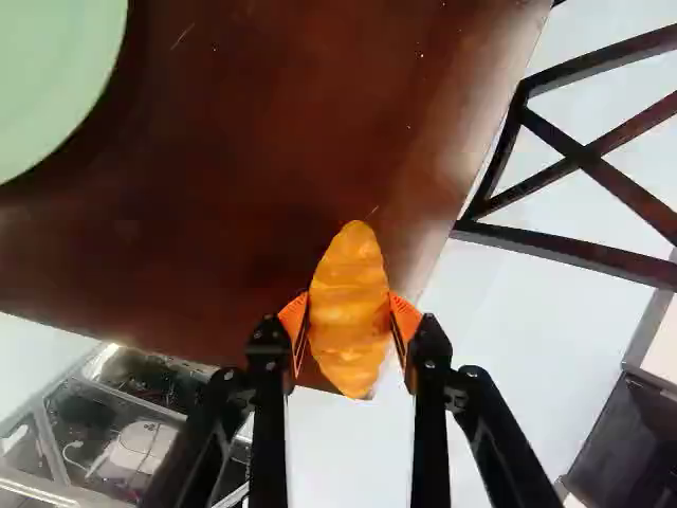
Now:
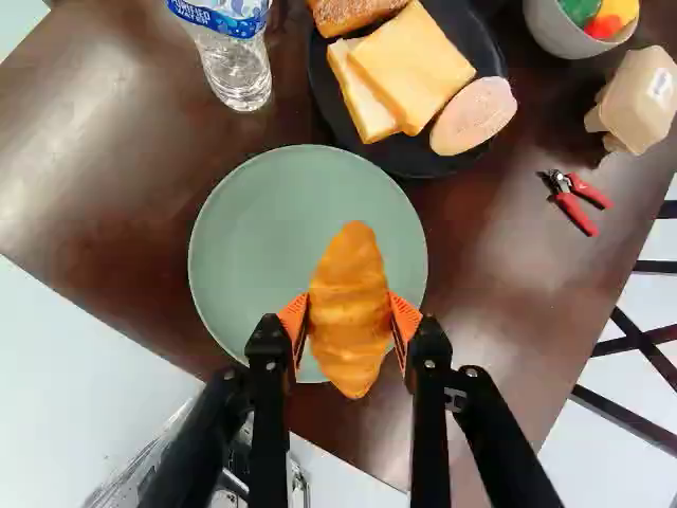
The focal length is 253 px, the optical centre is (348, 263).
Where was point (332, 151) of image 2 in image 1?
out of view
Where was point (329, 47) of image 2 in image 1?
out of view
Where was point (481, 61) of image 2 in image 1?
out of view
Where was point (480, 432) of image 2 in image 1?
on the gripper
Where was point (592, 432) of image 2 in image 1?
[546, 303]
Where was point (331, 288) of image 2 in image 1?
moved
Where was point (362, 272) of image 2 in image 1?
moved
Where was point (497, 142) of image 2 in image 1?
out of view
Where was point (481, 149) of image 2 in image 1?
out of view
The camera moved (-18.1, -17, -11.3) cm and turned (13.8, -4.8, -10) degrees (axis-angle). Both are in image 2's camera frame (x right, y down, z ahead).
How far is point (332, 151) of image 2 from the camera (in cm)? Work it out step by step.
Match in image 1: out of view, so can't triangulate
Estimated depth ≈ 27.8 cm
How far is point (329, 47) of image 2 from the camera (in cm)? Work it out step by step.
Match in image 1: out of view, so can't triangulate
Estimated depth ≈ 27.2 cm
